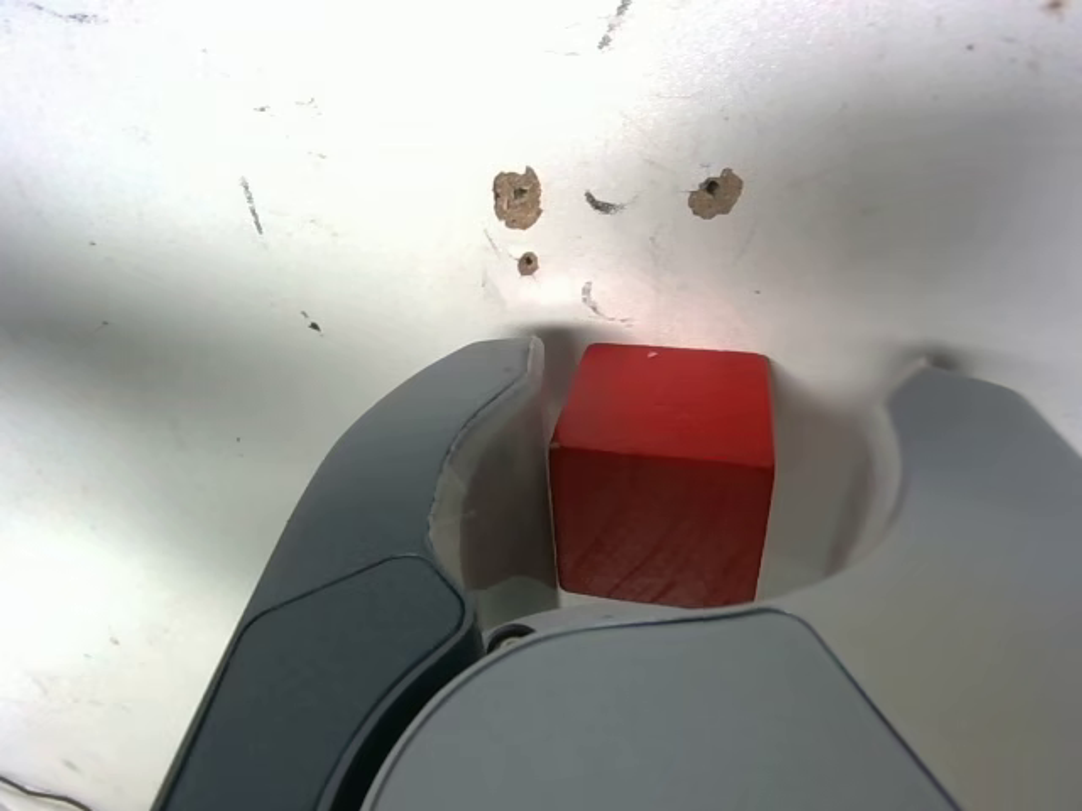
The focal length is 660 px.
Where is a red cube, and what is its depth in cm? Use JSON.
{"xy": [663, 443], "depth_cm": 11.8}
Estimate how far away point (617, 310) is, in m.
0.15
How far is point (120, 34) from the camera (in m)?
0.14
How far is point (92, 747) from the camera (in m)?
0.37
